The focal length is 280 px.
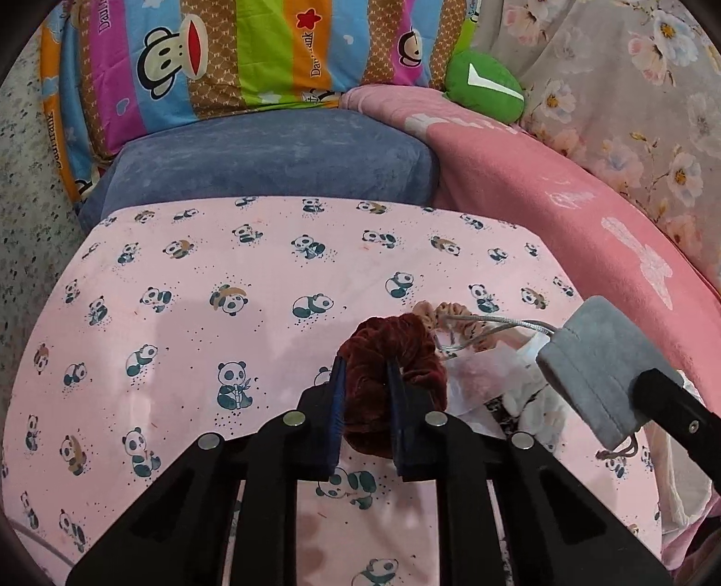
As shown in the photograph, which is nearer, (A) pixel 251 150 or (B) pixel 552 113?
(A) pixel 251 150

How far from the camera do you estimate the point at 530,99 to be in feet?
2.604

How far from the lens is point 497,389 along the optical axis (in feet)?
0.520

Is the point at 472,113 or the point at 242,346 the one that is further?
the point at 472,113

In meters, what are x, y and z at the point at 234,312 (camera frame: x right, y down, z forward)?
(-0.099, 0.015, 0.207)

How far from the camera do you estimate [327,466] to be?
0.067 meters

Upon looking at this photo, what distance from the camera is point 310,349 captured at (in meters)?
0.195

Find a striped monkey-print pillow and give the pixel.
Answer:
(233, 51)

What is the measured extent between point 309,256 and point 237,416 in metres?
0.155

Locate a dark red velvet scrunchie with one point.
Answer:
[385, 351]

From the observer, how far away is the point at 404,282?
251mm

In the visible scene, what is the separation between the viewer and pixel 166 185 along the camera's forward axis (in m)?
0.336

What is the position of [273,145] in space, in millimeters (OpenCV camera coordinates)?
(-168, -283, 475)

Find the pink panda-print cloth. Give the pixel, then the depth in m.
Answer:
[223,277], 0.230 m

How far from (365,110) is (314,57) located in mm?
228

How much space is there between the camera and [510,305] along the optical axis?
253 mm

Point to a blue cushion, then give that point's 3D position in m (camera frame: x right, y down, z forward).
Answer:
[269,152], at (-0.162, -0.248, 0.442)

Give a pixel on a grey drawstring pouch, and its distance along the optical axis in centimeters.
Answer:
[597, 355], 9.1 centimeters

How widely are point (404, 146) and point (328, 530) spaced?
0.655 meters

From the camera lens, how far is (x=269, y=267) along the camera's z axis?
244 millimetres

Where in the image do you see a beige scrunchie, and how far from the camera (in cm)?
(449,311), 22.0 cm

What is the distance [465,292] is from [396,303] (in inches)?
2.87
